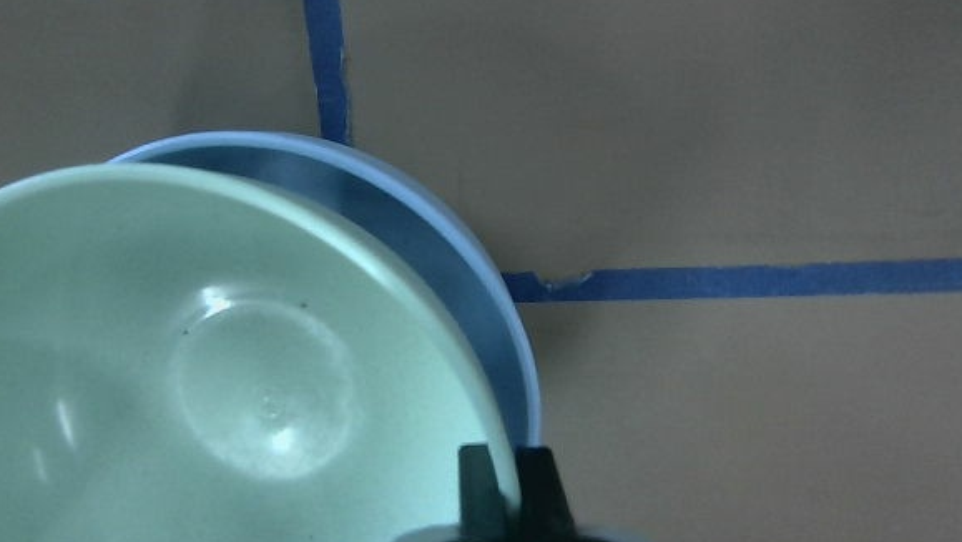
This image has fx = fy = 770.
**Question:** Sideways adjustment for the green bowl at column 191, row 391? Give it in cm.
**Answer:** left by 8.2 centimeters

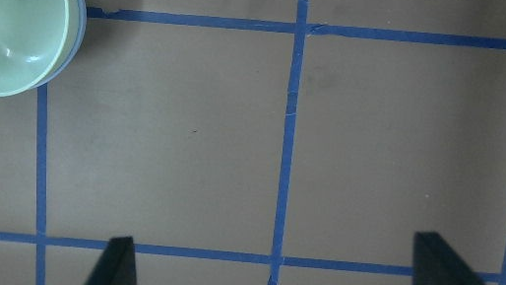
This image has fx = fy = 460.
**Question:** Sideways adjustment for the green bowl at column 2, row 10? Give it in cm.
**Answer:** left by 23.6 centimeters

